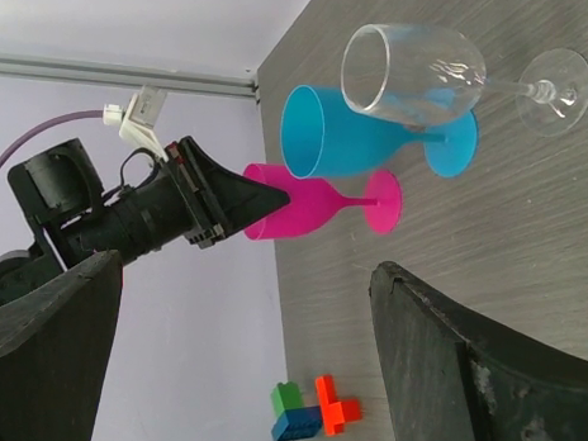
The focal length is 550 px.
Of the point at (553, 236) and the point at (373, 371), the one farther from the camera is the point at (373, 371).
Straight-line distance, the point at (373, 371) to the point at (455, 80): 40.7 cm.
Comparing how far the point at (96, 103) and the point at (359, 99) are from the camera, the farther is the point at (96, 103).
Of the point at (283, 77) and the point at (455, 80), the camera is farther from the point at (283, 77).
The camera sees the point at (456, 323) at a depth of 9.9 cm.
As the crow flies, the point at (553, 236) to the point at (96, 103) is 77.9 cm.
The actual distance between the point at (456, 323) and the point at (359, 99) is close to 30.1 cm.
